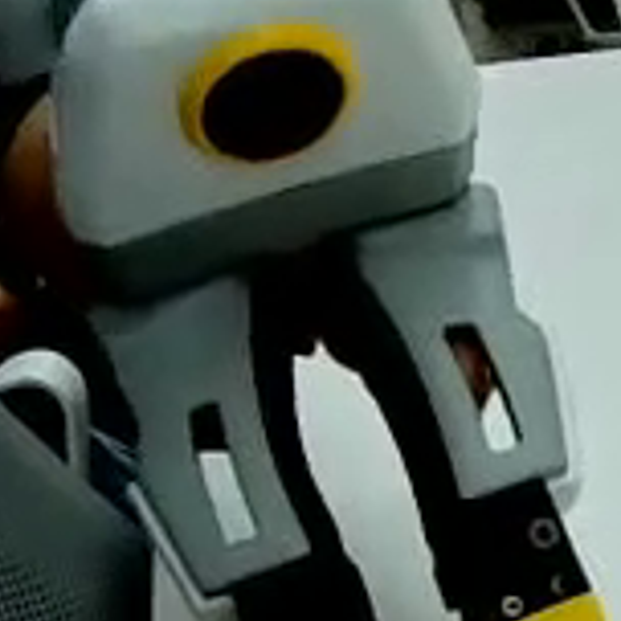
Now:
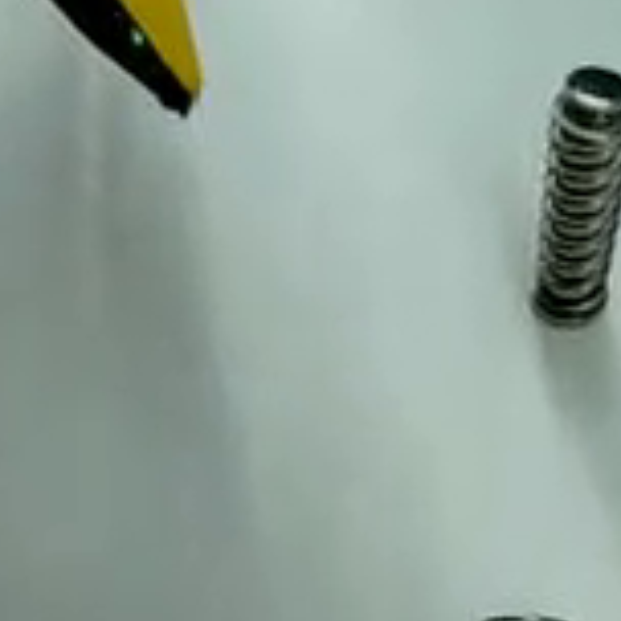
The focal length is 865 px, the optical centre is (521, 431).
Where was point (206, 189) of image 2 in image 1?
hidden
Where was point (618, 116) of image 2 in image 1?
out of view
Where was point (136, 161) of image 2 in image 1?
hidden
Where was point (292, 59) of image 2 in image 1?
hidden
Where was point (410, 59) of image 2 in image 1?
out of view
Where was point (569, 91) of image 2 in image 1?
out of view
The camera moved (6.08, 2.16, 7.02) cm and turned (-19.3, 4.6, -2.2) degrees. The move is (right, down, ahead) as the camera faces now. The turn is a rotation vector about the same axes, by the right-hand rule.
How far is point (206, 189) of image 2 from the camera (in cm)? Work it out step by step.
Match in image 1: hidden, so can't triangulate
Estimated depth ≈ 19.7 cm
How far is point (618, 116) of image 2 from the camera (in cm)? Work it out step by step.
Match in image 1: out of view, so can't triangulate
Estimated depth ≈ 13.2 cm
